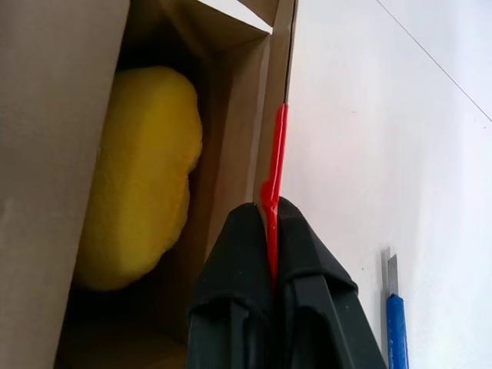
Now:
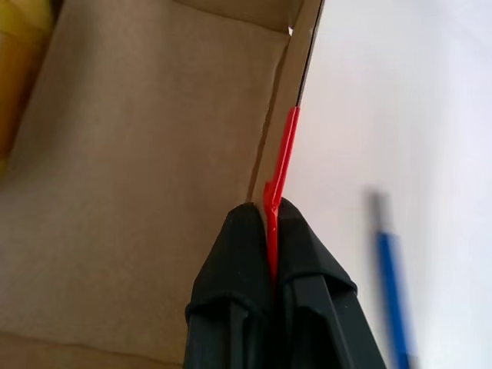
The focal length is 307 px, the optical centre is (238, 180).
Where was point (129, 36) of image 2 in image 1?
hidden
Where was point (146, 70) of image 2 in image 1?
hidden
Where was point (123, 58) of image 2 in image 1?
hidden
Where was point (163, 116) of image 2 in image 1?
hidden
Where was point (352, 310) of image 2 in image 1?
on the gripper
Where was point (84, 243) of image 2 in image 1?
hidden
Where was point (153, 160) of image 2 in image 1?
hidden
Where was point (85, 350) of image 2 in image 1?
out of view
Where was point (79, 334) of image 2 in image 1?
out of view
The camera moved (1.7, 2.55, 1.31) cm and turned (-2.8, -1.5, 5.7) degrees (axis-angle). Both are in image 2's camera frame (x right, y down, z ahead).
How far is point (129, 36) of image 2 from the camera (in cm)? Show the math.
In image 1: hidden, so can't triangulate
Estimated depth ≈ 18.9 cm
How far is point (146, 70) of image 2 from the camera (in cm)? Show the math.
In image 1: hidden, so can't triangulate
Estimated depth ≈ 18.8 cm
